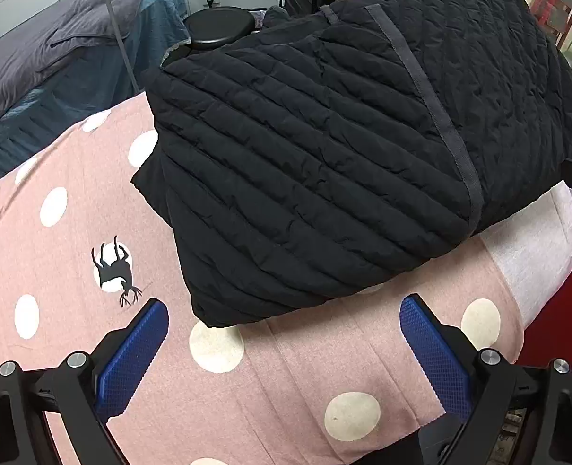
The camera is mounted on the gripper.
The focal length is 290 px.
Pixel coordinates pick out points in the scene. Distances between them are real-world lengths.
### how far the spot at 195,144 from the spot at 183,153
About 0.013 m.

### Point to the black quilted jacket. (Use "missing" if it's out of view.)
332,142

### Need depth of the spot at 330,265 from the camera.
About 0.220 m.

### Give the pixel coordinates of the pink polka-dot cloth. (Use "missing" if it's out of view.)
48,274

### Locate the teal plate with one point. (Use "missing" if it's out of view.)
missing

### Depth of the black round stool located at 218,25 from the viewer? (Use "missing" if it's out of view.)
About 0.904 m.

